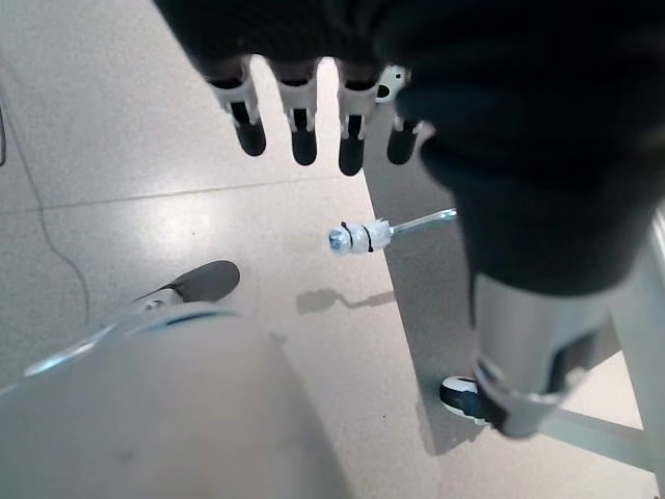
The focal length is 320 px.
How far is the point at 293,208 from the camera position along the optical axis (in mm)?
672

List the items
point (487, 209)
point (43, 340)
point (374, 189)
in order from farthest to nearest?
point (374, 189) → point (43, 340) → point (487, 209)

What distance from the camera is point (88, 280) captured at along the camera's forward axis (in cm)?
53.7

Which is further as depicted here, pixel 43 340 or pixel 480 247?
pixel 43 340

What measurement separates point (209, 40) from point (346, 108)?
0.305 ft

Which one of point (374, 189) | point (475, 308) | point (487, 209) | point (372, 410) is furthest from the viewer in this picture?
point (374, 189)

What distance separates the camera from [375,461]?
638mm

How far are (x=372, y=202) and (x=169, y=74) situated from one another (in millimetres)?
475

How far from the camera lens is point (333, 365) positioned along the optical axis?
0.641m

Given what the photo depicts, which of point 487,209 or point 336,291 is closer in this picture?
point 487,209

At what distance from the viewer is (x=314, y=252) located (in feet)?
2.196

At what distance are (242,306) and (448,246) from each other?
19.26 inches

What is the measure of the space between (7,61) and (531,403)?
884 mm

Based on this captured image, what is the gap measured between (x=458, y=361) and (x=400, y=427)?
197mm

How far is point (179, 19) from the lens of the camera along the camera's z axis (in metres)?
0.081

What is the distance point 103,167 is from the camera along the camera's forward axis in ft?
1.876

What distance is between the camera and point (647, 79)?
45mm

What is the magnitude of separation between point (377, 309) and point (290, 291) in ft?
0.626

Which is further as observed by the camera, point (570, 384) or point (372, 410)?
point (372, 410)

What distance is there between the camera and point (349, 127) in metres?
0.180

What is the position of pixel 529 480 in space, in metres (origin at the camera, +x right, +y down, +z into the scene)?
(0.436, 0.489, 0.741)

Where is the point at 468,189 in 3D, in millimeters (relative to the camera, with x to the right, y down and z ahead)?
(25, -15, 64)

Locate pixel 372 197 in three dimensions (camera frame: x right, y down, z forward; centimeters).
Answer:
(7.6, -15.9, 73.5)
